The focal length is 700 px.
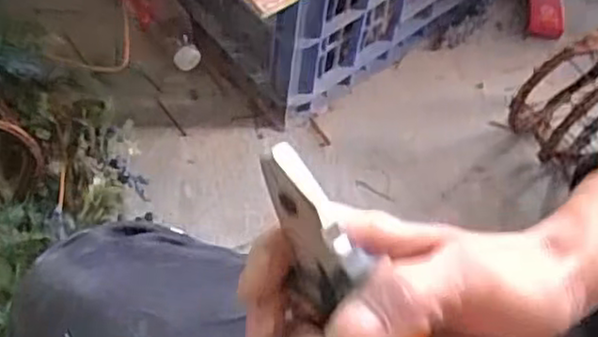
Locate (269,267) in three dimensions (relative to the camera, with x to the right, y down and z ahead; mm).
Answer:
(-13, 42, 298)

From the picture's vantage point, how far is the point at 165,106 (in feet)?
3.67

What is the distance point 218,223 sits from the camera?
999mm

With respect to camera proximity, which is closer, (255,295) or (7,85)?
(255,295)

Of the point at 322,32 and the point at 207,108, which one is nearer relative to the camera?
the point at 322,32

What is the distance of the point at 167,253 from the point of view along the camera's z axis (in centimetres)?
41.0

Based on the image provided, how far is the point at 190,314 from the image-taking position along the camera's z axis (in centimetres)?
37.8

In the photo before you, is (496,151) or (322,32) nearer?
(322,32)

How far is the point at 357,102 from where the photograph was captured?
3.760 ft

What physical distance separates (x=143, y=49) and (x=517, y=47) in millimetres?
638

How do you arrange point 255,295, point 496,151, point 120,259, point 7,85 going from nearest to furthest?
1. point 255,295
2. point 120,259
3. point 7,85
4. point 496,151

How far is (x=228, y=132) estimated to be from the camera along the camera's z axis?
42.89 inches

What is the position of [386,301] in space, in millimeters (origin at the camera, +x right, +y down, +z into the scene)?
(32, 49, 263)

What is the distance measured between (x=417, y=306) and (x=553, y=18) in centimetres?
110.6

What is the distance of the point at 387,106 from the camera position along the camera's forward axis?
3.778ft

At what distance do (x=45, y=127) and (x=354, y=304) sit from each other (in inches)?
31.51

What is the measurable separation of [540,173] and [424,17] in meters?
0.31

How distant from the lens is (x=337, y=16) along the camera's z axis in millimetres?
983

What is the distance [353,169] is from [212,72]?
274 mm

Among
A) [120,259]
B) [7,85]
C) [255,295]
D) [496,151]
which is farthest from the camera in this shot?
[496,151]

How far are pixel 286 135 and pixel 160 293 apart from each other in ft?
2.37

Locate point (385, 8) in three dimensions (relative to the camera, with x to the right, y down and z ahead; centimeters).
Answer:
(12.9, -24.3, 105.5)

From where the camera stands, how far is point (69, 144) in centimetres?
95.7
